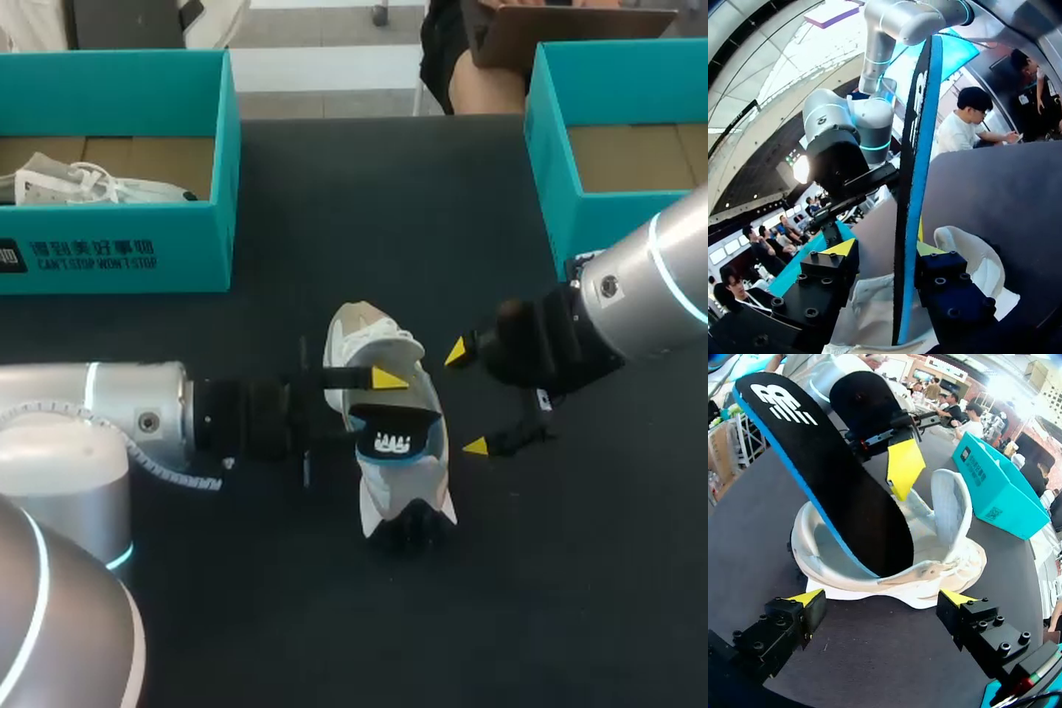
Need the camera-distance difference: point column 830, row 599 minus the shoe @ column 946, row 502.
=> I'd say 3.2 centimeters.
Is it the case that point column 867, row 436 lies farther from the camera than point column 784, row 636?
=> Yes.
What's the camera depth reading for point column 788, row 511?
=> It's roughly 23.9 centimeters from the lens.
